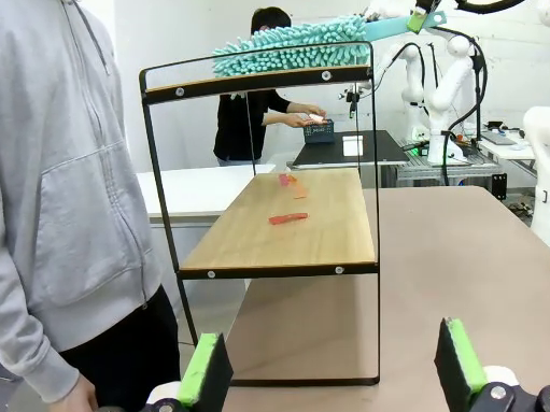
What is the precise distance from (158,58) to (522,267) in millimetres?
2438

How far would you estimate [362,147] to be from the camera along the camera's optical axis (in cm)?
215.9

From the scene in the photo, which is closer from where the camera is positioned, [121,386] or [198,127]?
[121,386]

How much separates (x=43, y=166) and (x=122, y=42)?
1.83m

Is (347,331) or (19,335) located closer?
(19,335)

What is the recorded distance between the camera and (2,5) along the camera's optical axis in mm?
327

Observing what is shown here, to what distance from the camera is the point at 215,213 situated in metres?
1.09

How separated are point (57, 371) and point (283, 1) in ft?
11.93

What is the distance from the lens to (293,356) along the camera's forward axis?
1.539ft

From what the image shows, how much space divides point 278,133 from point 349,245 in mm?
3355

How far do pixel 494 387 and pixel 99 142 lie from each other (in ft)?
1.71

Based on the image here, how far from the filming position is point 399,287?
1.956 ft

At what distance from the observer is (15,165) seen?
370 mm

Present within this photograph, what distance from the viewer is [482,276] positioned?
58.9cm

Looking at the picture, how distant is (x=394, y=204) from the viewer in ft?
3.19

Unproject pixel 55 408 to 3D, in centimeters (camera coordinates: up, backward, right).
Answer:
(-24.5, -38.4, -27.7)

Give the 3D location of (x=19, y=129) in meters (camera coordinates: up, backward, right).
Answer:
(0.086, -0.365, -0.284)

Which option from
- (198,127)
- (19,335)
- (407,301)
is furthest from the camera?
(198,127)

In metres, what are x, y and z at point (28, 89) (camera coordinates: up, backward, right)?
(0.130, -0.361, -0.275)

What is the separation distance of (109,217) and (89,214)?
1.43 inches

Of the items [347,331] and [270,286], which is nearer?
[347,331]

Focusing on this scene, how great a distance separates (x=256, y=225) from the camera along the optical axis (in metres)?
0.48

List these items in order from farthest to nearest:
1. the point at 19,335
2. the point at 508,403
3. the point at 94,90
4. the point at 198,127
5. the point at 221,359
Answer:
the point at 198,127 → the point at 94,90 → the point at 19,335 → the point at 221,359 → the point at 508,403
